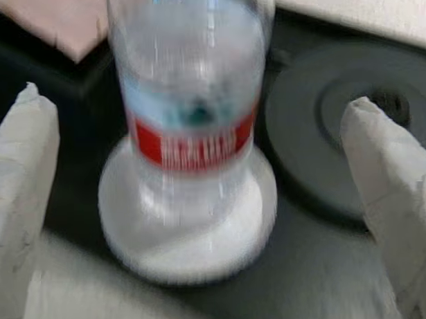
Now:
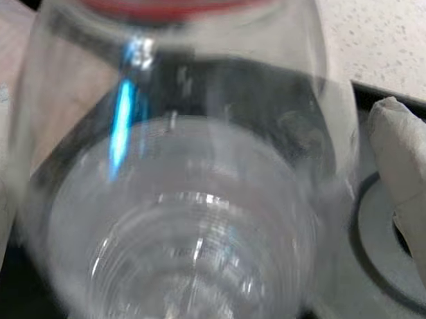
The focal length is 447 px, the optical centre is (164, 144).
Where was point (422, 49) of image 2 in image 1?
out of view
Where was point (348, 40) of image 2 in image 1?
out of view
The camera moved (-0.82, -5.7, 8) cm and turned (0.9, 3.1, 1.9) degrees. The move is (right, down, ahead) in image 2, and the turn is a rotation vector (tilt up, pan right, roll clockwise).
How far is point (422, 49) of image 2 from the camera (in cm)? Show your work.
In image 1: out of view, so can't triangulate
Depth by eye ≈ 29.3 cm
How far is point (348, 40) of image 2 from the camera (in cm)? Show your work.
In image 1: out of view, so can't triangulate
Depth by eye ≈ 30.3 cm
